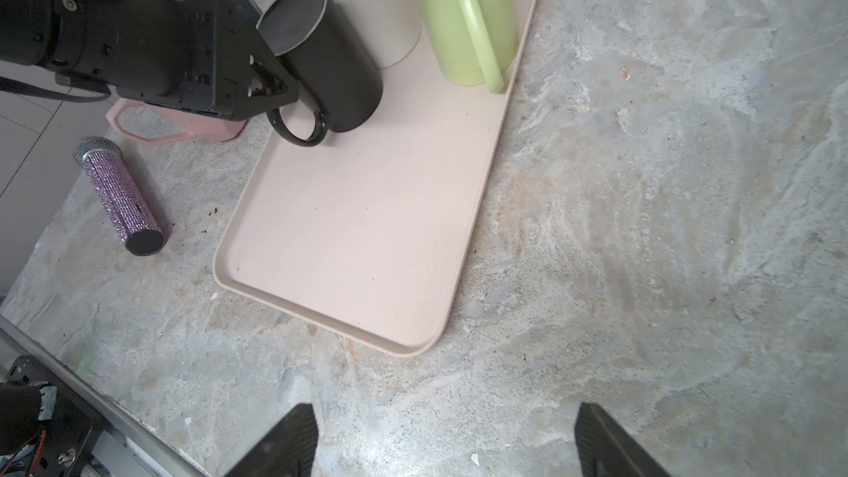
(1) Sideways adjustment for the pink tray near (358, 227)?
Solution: It comes to 7.7cm to the left.
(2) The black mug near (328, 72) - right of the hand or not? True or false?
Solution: false
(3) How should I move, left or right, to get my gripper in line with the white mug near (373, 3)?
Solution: Left, that's it.
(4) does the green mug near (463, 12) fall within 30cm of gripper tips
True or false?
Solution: true
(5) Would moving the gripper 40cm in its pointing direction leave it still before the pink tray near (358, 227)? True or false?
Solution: false
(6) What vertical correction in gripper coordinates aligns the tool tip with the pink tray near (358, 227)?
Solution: In the end effector's frame, the vertical correction needed to align with the pink tray near (358, 227) is 4.3cm down.
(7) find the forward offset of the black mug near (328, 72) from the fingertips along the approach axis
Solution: Approximately 26.2cm.
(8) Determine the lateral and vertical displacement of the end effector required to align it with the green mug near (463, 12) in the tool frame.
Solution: The gripper should go 1.9cm to the right and 12.1cm up.
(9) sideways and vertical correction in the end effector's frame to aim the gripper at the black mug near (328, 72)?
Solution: To line the gripper up with the black mug near (328, 72) in its own frame, it should move 9.9cm to the left and 8.2cm up.
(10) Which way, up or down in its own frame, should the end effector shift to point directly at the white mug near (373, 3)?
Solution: In the gripper's frame, pointing straight at the white mug near (373, 3) requires the gripper to move up.
